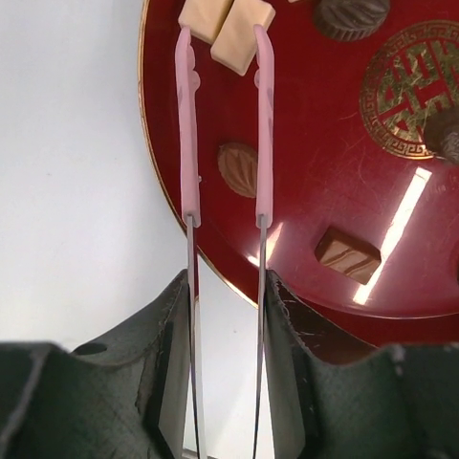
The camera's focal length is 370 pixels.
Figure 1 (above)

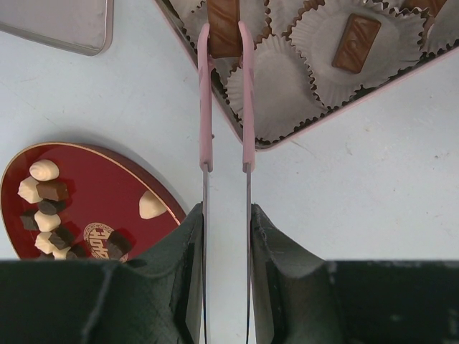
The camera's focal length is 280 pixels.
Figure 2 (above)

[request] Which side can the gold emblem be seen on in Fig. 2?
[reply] left
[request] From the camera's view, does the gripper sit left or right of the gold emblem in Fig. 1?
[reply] left
